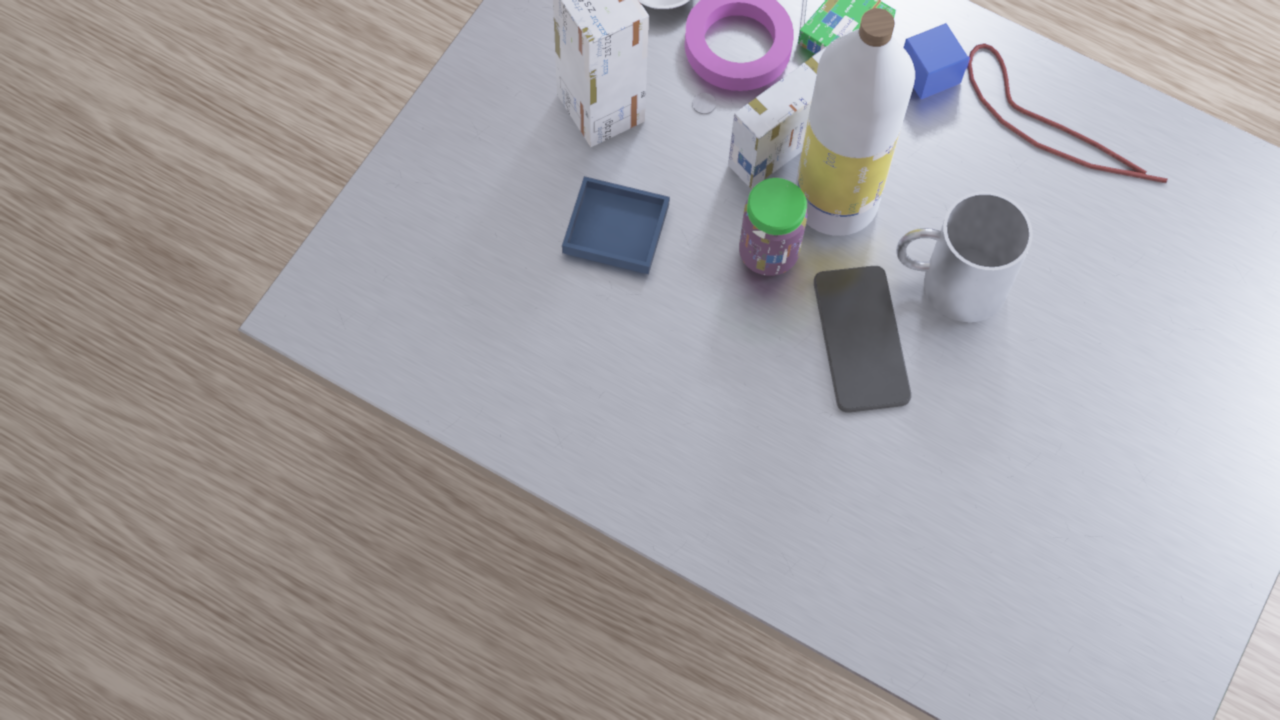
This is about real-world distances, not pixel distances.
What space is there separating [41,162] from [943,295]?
140.9 centimetres

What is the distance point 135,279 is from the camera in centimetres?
248.0

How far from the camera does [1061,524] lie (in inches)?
67.13

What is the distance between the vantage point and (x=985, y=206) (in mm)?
1740

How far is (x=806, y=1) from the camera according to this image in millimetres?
1939

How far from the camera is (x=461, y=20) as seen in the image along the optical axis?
8.737ft

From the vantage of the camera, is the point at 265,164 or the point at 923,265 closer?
the point at 923,265

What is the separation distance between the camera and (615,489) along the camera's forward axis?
5.616 ft

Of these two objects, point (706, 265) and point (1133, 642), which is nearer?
point (1133, 642)

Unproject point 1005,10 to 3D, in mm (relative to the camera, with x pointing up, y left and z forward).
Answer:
(522, -546, 2687)

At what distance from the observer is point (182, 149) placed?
2565 mm

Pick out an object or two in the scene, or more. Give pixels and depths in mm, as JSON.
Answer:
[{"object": "bottle", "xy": [854, 125], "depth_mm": 1636}, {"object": "box", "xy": [601, 64], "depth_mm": 1735}]

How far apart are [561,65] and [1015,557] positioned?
0.661m

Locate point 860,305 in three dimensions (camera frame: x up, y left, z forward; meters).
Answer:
(0.054, -0.219, 1.787)

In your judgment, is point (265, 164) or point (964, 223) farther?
point (265, 164)

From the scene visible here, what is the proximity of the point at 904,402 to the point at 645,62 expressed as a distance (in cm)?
42.0

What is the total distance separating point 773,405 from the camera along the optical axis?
1.750m

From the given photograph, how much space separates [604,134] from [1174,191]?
1.939 ft
